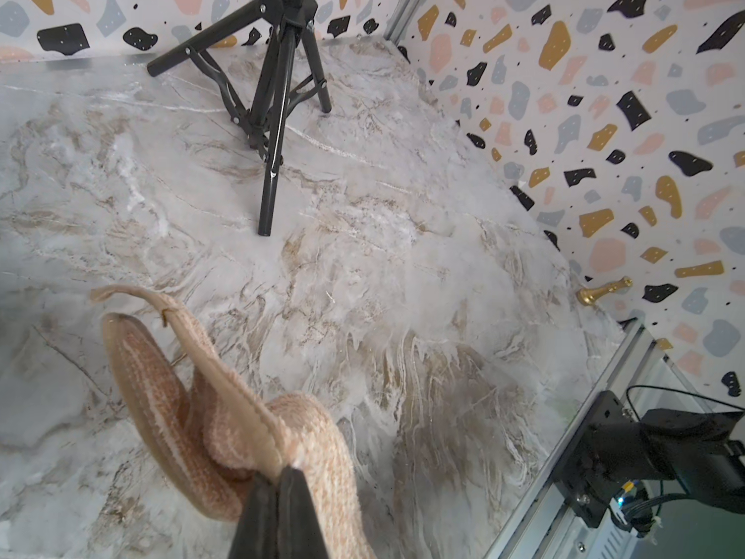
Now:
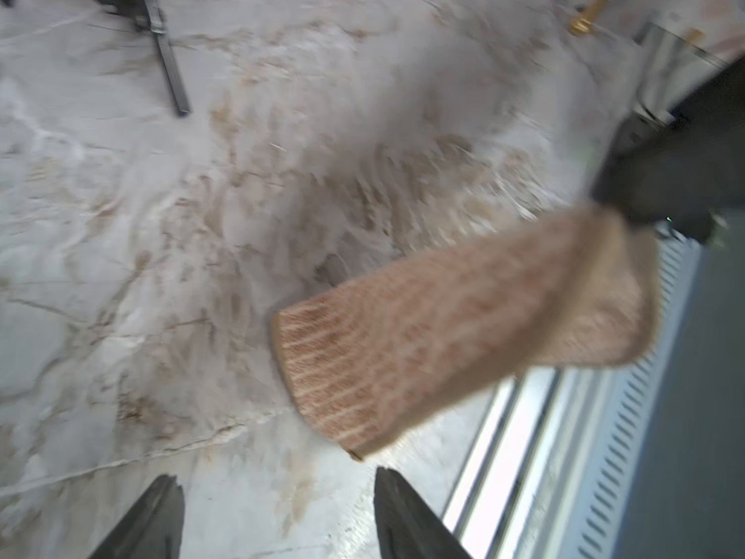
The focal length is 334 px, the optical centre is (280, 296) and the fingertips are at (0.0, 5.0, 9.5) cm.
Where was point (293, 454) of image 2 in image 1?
out of view
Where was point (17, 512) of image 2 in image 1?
out of view
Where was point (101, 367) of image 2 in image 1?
[106, 450]
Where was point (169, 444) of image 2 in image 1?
out of view
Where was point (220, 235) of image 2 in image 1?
[256, 359]
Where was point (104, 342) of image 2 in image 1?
[118, 424]
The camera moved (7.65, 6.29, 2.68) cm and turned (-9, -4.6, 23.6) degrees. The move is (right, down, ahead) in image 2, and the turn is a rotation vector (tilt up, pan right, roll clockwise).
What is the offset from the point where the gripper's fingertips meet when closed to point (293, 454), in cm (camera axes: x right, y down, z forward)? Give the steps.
In image 1: out of view, so can't triangulate
Depth ≈ 26.7 cm
Right of the camera ≈ 1.0 cm
Down from the camera ≈ 11.8 cm
From the fingertips = (right, down, depth) − fingertips = (1.0, 11.8, 26.7) − (0.0, 5.0, 9.5) = (1.0, 6.8, 17.2) cm
Between the fingers? no
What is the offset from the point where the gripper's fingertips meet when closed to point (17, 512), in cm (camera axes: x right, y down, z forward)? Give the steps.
In image 1: out of view, so can't triangulate
Depth ≈ 23.8 cm
Right of the camera ≈ -18.9 cm
Down from the camera ≈ 14.4 cm
From the fingertips = (right, down, depth) − fingertips = (-18.9, 14.4, 23.8) − (0.0, 5.0, 9.5) = (-18.9, 9.4, 14.3) cm
Between the fingers? no
